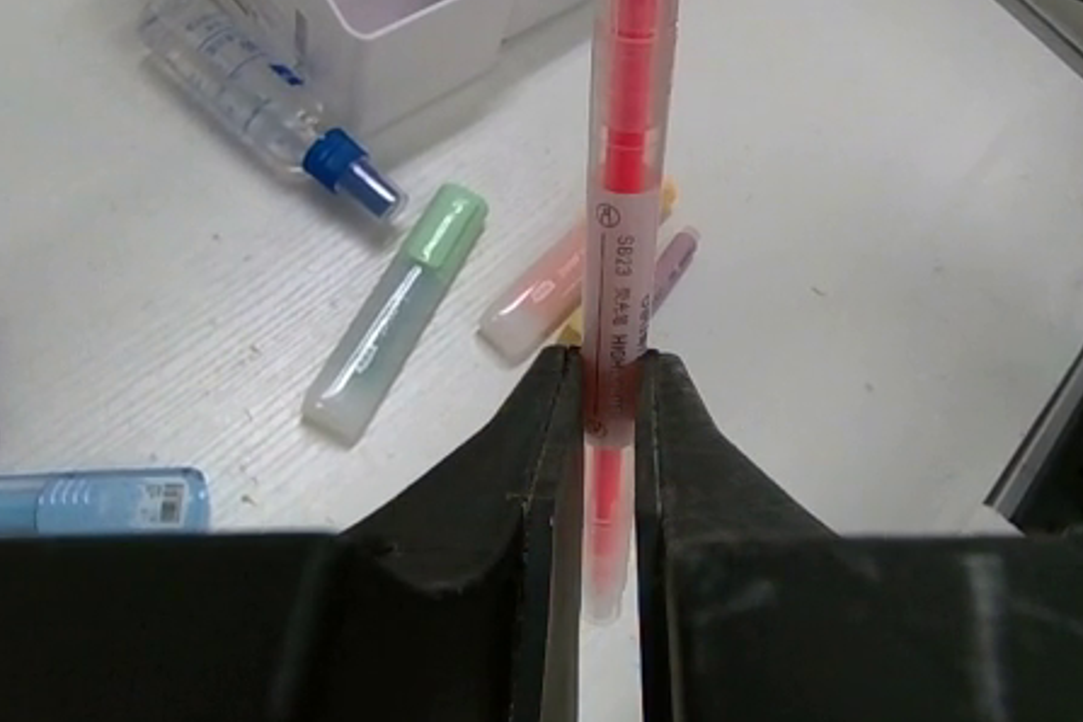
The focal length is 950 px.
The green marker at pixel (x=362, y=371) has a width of 1.0 in.
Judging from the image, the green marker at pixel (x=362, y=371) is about 4.4 in long.
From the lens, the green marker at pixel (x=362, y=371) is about 13.9 in away.
